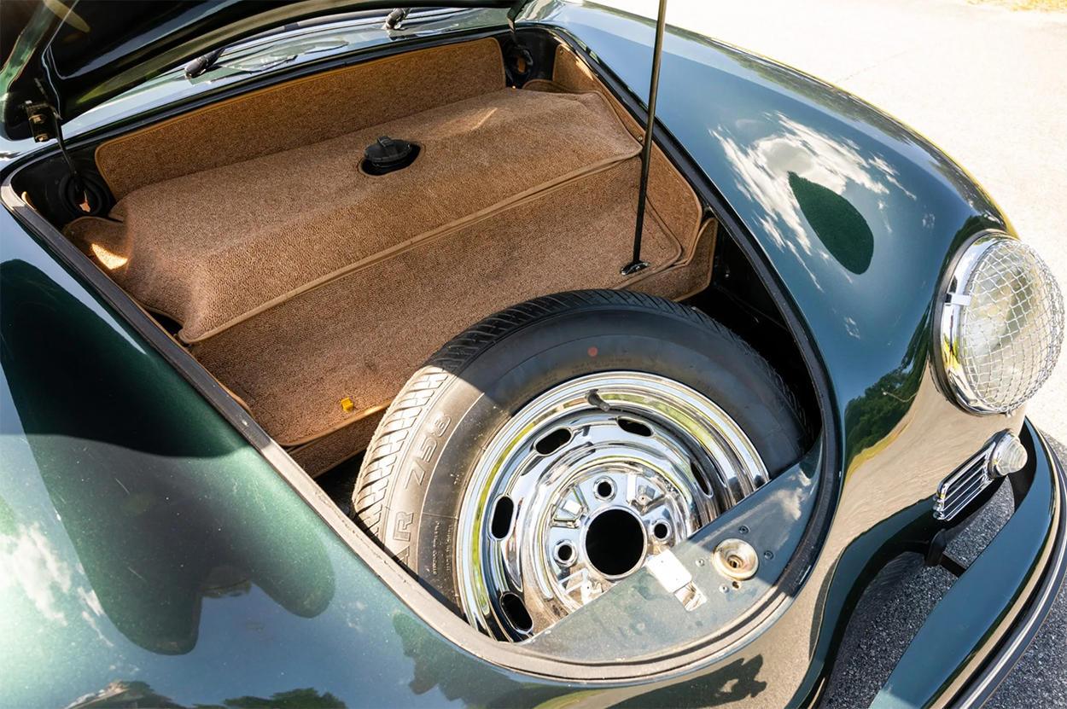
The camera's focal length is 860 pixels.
Which of these two is the bigger thing: the spare tire, the chrome wheel rim?
Answer: the spare tire
Can you measure the chrome turn signal trim seen at (978, 473) to the chrome wheel rim seen at (592, 495)? Roughly is fine.
Answer: about 20 inches
